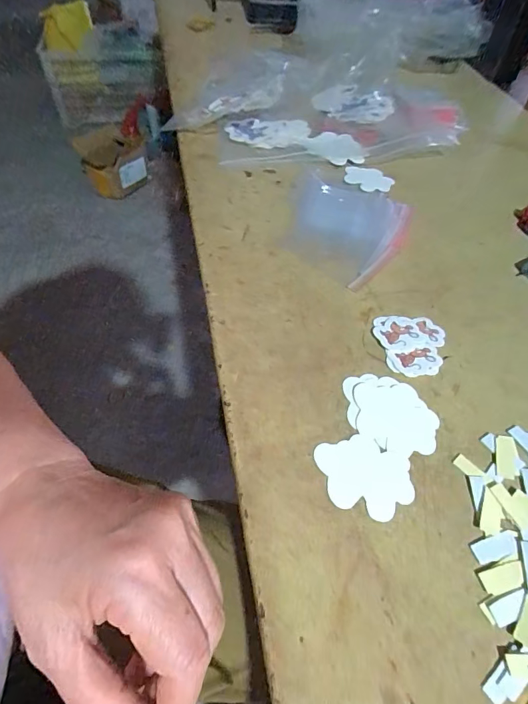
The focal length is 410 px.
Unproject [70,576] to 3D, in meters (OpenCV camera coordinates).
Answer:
(-0.078, 0.090, 0.163)

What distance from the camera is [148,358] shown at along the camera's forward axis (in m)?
1.250

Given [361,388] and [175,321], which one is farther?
[175,321]

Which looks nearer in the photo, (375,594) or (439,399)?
(375,594)

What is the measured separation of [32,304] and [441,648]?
4.640 ft

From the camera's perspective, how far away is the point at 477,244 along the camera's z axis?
0.431 metres

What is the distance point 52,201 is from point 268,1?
1.078m

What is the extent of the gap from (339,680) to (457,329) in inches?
10.73

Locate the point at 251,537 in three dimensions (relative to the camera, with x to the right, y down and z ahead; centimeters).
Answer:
(-0.7, 11.1, 24.2)

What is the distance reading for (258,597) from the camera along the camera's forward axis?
22.4 centimetres

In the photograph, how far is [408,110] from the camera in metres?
0.596

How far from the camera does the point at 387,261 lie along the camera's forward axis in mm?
400

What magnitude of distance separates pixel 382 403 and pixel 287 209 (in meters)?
0.260

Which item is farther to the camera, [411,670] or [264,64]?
[264,64]

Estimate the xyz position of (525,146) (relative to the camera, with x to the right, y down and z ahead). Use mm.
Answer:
(395, -311, 612)

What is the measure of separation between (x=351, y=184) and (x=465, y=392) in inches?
11.81

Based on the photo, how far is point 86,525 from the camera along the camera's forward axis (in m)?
0.173

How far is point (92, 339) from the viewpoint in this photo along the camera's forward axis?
1.260 metres

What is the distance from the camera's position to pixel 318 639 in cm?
21.1

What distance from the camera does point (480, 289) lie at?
38.9 centimetres

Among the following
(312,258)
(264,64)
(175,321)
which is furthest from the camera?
(175,321)

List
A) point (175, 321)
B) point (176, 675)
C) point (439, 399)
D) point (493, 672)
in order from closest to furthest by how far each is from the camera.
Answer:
point (176, 675), point (493, 672), point (439, 399), point (175, 321)

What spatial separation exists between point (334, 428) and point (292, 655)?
0.133 meters
